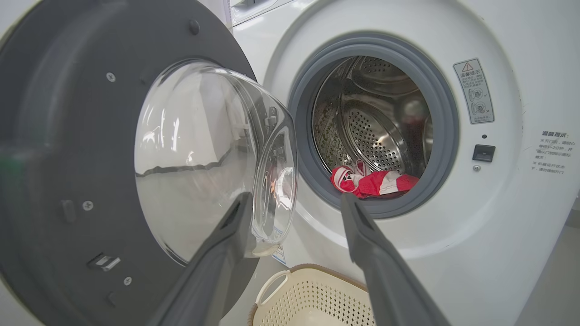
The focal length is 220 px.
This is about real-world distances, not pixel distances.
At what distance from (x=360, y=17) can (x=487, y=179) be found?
1.009 ft

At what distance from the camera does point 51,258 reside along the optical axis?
0.484 feet

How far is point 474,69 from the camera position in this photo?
272 mm

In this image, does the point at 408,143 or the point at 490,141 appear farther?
the point at 408,143

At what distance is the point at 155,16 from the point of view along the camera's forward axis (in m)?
0.23

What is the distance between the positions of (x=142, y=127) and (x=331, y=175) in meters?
0.44

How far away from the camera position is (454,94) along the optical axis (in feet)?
0.97

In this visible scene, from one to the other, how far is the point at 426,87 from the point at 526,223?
0.737 ft

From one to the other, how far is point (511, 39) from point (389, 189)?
303 millimetres

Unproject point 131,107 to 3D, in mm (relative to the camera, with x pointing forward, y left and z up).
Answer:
(208, 152, 69)

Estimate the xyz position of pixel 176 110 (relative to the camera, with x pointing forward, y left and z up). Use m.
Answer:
(0.236, 0.123, 0.075)

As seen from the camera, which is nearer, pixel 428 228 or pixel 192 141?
pixel 192 141

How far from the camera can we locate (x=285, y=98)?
0.51 meters

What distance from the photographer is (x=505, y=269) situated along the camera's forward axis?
30.7cm

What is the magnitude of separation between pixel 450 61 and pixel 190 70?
1.099ft

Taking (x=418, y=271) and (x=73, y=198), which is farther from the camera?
(x=418, y=271)

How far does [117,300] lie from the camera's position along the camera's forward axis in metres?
0.19

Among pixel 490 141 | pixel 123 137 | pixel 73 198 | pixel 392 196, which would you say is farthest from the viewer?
pixel 392 196

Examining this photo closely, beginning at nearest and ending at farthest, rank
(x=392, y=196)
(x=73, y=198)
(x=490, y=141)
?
(x=73, y=198), (x=490, y=141), (x=392, y=196)

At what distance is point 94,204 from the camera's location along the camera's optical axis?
0.576 ft

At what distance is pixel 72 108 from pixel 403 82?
0.73m

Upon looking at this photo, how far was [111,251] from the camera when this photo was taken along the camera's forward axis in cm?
18.5

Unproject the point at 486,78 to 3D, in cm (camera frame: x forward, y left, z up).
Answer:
(26.7, -24.5, 12.8)
